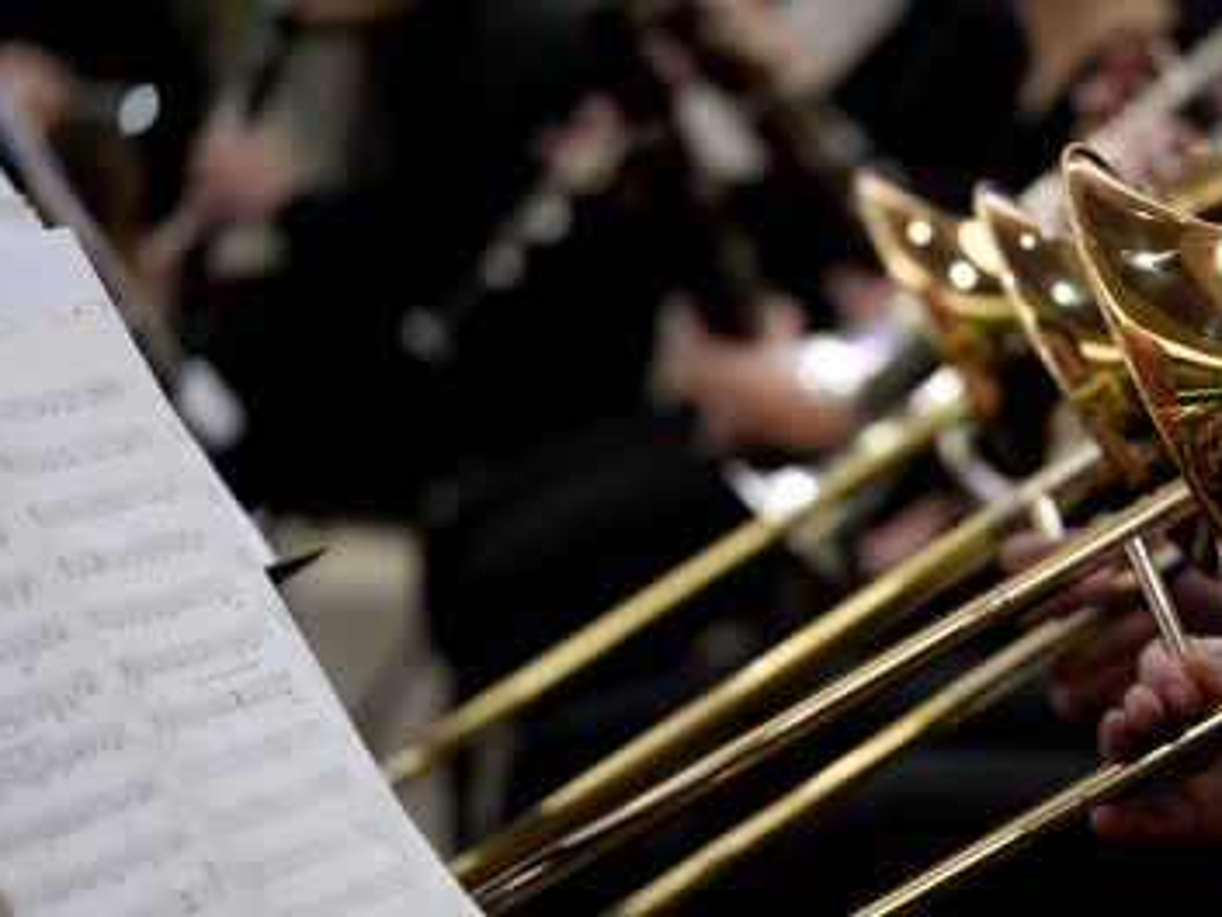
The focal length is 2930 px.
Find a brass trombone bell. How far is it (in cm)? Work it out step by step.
Pixel: (1070, 335)
Endpoints: (991, 189), (1147, 477)
Apparent size = sqrt((1147 - 991)^2 + (477 - 189)^2) = 328 px
True size ≈ 19.0 cm
Depth = focal length * true size / apparent size = 2930 * 19.0 / 328 = 169.7 cm
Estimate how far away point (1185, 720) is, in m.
1.508
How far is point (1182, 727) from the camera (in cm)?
150.8
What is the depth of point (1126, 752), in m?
1.516
